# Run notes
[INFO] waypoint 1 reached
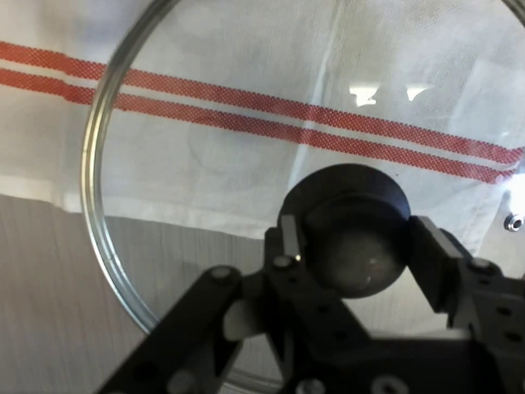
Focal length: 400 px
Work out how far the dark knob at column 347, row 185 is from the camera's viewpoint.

163 mm

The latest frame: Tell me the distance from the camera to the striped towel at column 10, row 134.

247 mm

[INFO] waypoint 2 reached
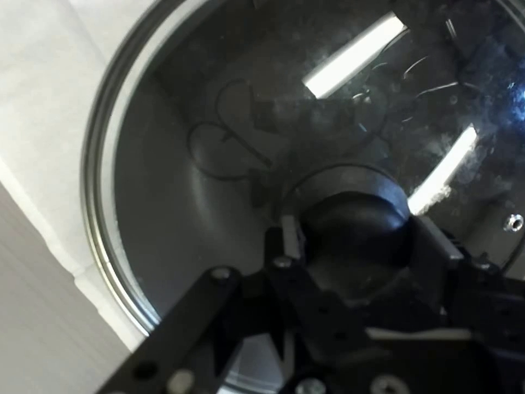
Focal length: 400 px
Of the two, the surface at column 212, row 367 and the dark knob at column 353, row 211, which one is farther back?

The dark knob at column 353, row 211

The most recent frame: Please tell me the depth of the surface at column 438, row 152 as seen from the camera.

201 mm

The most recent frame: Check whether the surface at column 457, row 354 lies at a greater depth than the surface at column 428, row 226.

No

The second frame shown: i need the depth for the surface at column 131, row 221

206 mm

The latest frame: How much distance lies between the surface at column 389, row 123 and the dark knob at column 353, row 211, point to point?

69 mm

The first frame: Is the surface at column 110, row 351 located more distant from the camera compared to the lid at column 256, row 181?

Yes

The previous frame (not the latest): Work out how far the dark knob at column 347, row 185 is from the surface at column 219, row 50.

117 mm

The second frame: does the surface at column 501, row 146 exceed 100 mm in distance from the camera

Yes

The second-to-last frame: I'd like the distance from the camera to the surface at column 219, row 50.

227 mm

